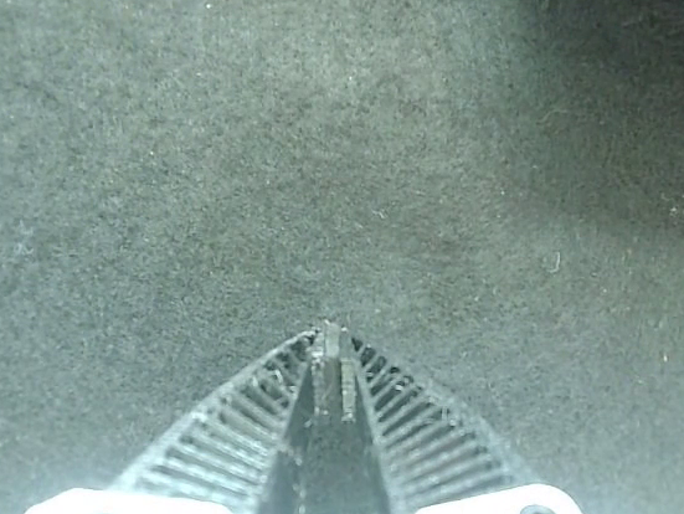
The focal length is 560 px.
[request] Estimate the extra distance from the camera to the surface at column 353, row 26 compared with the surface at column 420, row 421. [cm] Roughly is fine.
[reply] approximately 6 cm
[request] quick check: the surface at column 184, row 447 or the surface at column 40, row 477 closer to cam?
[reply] the surface at column 184, row 447
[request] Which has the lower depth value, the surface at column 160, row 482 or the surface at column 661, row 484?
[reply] the surface at column 160, row 482
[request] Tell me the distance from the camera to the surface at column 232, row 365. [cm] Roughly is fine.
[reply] approximately 15 cm
